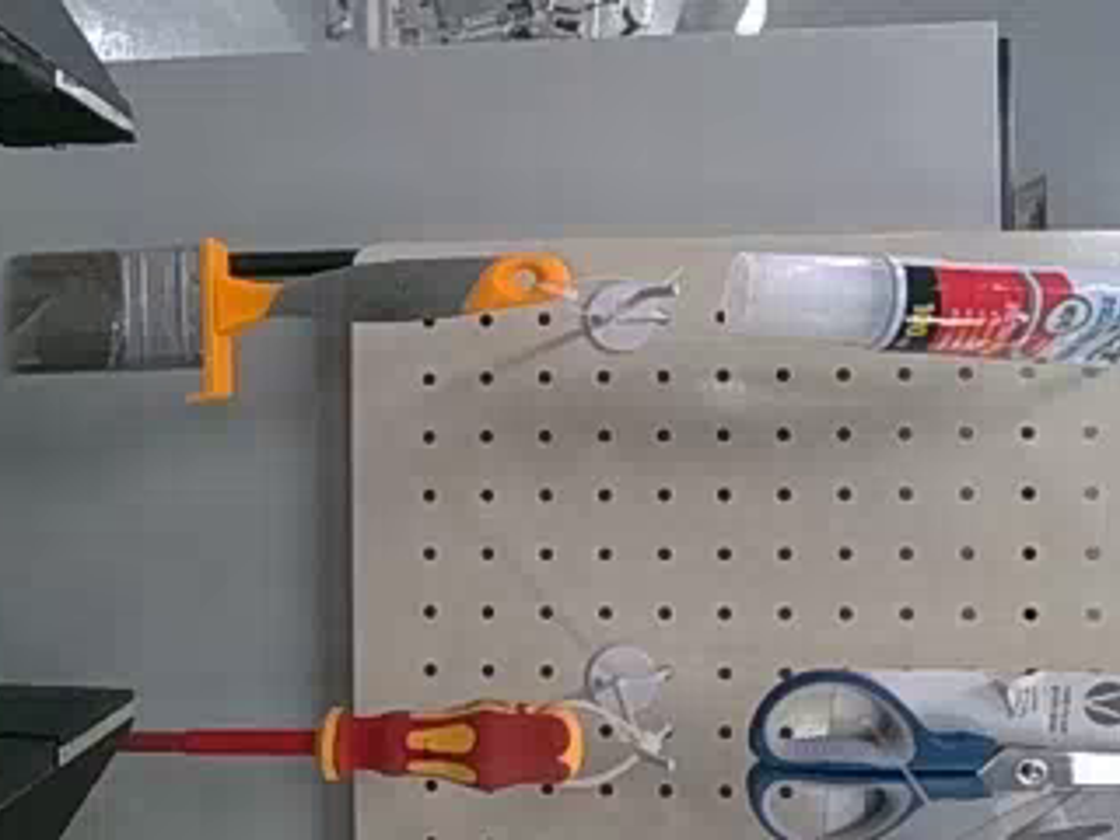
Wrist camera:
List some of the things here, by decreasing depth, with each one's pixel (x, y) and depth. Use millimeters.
- white plastic hook: [621, 680], 373 mm
- red yellow screwdriver: [481, 743], 280 mm

